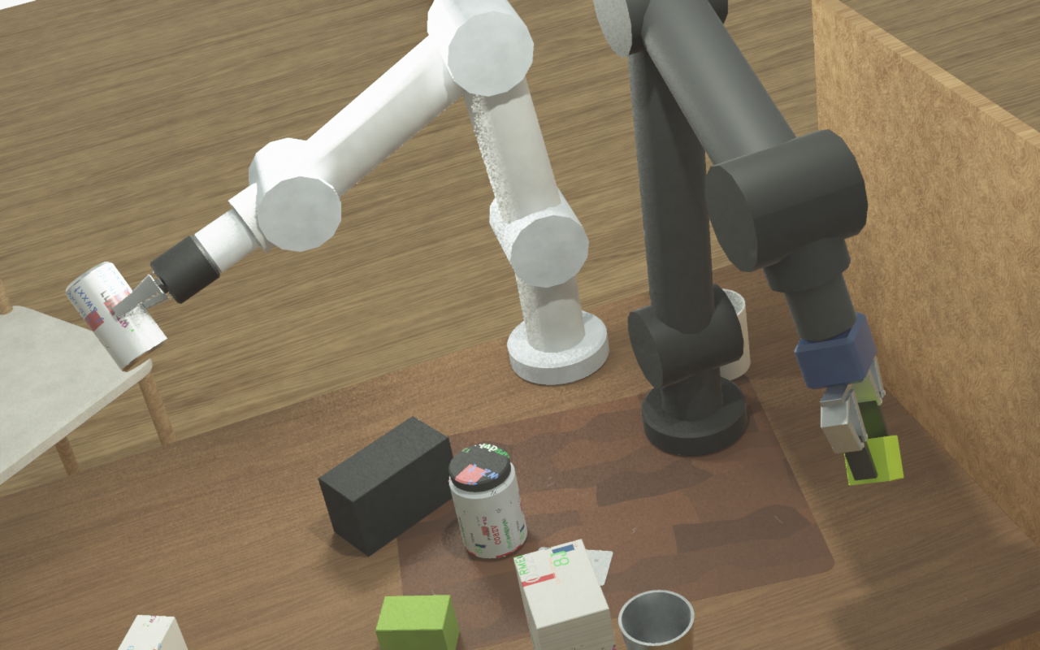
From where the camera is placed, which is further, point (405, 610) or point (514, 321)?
point (514, 321)

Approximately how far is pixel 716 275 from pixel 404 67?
0.596 metres

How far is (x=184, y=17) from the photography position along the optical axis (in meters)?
5.249

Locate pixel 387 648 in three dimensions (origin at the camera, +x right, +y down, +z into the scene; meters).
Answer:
(-0.139, 0.340, 1.570)

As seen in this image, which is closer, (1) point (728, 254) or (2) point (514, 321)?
(1) point (728, 254)

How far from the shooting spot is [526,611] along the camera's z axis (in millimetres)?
1454

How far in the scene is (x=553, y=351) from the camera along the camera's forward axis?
1.951m

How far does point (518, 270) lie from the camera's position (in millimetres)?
1850

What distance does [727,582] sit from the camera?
1.610 metres

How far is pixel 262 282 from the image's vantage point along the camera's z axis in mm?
3663

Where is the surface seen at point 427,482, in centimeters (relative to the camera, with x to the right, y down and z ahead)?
(-10.8, 18.5, 175.8)

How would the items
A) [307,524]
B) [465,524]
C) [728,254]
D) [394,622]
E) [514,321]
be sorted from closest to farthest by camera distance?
1. [728,254]
2. [394,622]
3. [465,524]
4. [307,524]
5. [514,321]

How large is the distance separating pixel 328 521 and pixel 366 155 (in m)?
0.440

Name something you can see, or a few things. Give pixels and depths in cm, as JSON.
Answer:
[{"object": "can", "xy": [112, 331], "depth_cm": 177.1}, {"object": "block", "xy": [418, 623], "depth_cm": 155.4}]

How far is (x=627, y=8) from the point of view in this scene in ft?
4.708

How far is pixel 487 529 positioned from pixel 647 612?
24.9cm

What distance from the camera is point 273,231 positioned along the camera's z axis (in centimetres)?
180.0

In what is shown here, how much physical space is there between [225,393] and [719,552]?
1.861 meters
